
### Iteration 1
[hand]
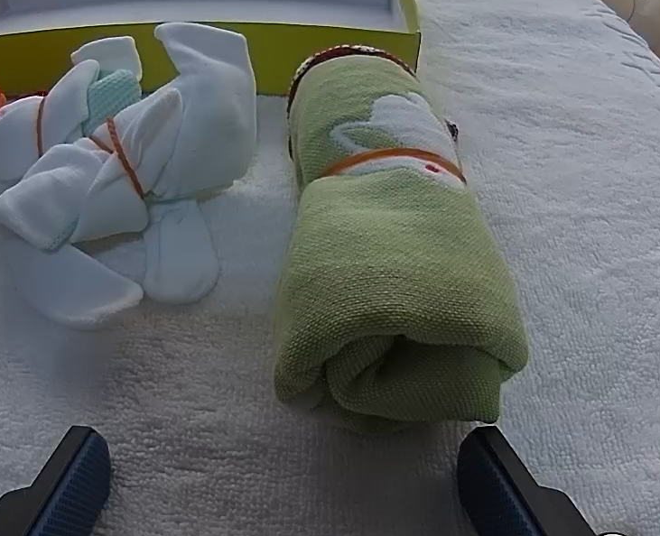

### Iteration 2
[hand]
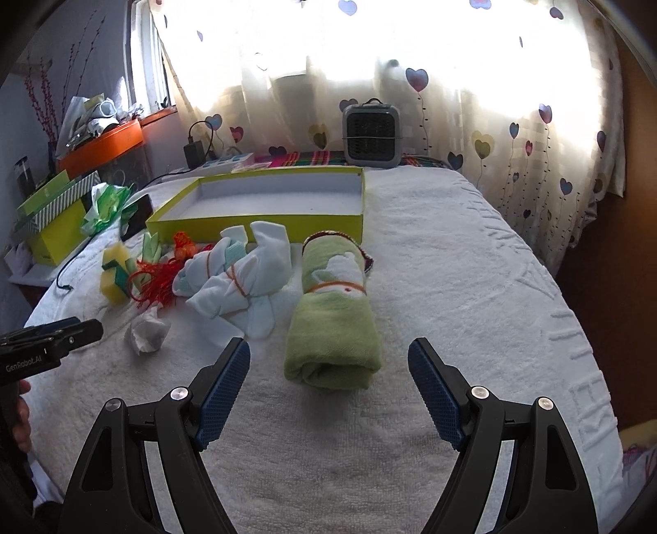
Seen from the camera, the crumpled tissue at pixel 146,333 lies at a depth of 0.157 m.
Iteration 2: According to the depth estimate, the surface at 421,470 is 0.098 m from the camera.
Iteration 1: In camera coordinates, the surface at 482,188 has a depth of 0.189 m.
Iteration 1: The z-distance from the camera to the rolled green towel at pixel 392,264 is 0.105 m.
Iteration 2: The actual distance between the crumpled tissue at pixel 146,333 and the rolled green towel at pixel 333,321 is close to 0.148 m.
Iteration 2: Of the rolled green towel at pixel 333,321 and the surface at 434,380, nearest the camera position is the surface at 434,380.
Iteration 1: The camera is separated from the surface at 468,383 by 0.108 m.
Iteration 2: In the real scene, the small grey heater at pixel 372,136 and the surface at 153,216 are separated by 0.402 m, point to point.
